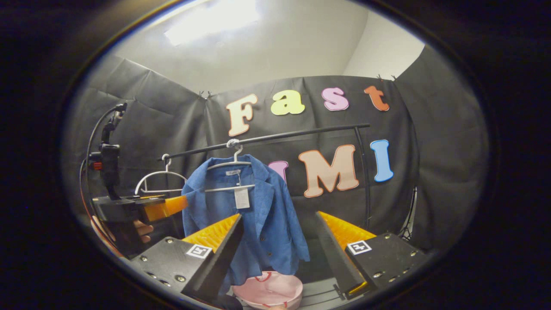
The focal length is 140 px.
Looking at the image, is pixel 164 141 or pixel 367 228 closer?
pixel 367 228

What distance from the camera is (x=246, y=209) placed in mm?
453

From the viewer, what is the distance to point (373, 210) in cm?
68.8

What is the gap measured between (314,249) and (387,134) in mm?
1020

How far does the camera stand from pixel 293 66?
137.2 cm

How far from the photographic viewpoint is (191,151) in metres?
0.463

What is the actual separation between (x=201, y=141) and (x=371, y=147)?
1145 mm

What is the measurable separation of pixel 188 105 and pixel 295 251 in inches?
47.06

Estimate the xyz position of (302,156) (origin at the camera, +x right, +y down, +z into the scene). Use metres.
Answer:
(0.154, -0.008, 0.803)

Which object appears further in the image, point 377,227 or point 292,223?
point 377,227

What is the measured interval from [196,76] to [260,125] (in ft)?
2.432

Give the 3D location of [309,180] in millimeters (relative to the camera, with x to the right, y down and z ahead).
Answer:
(193, 149, 782)

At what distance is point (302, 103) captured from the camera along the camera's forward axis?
88.3 cm

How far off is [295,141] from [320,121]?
23.1 centimetres

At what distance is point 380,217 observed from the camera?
2.181ft

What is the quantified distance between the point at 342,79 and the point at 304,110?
530 millimetres

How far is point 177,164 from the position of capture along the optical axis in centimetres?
72.6

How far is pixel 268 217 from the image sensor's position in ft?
1.464

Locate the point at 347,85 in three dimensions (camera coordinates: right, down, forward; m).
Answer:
(0.574, -0.664, 0.866)

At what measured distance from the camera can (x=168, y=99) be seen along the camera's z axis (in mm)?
666

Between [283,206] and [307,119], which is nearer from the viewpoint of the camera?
[283,206]
